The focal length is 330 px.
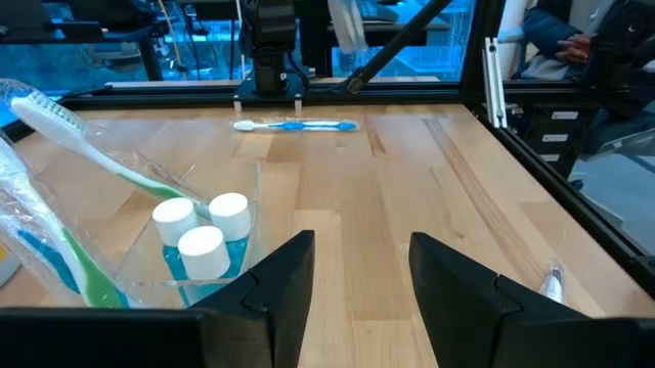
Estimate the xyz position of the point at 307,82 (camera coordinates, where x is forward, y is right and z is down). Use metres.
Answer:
(0.609, -0.042, -0.194)

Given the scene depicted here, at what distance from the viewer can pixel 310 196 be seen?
0.37 metres

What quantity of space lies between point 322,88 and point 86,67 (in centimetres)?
288.1

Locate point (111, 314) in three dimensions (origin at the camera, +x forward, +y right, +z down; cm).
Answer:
(3.5, -2.4, 1.4)

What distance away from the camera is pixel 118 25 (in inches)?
68.67

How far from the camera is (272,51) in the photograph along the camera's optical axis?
547 millimetres

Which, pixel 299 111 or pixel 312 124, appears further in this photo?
pixel 299 111

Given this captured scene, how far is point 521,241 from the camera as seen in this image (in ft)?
0.99

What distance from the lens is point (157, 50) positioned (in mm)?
2026

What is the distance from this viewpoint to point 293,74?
639 mm

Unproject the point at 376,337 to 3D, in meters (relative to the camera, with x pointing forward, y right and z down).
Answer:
(0.225, 0.031, 0.103)

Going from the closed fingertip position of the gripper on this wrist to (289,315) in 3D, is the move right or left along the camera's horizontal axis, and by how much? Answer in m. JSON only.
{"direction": "left", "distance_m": 0.019}

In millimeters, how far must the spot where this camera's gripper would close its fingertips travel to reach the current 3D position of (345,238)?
200

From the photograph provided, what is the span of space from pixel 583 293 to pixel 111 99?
730 millimetres

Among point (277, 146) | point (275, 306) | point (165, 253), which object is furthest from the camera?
point (277, 146)

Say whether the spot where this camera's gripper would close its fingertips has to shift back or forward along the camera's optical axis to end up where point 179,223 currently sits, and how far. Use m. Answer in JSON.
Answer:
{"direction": "forward", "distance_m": 0.075}

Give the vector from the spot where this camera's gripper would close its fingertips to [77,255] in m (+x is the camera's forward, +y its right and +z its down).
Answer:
(0.026, -0.115, 0.009)

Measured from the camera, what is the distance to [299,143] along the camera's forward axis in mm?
474

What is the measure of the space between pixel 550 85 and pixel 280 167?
0.54 metres

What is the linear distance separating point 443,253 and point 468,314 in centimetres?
2.1

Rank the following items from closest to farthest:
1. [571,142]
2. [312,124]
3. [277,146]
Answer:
[277,146]
[312,124]
[571,142]

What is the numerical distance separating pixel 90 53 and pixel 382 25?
2.62 meters

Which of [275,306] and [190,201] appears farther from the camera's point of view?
[190,201]

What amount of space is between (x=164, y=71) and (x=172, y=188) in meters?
2.27

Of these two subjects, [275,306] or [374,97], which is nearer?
[275,306]

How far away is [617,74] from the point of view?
0.57 m

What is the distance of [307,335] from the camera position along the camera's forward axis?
0.23 metres
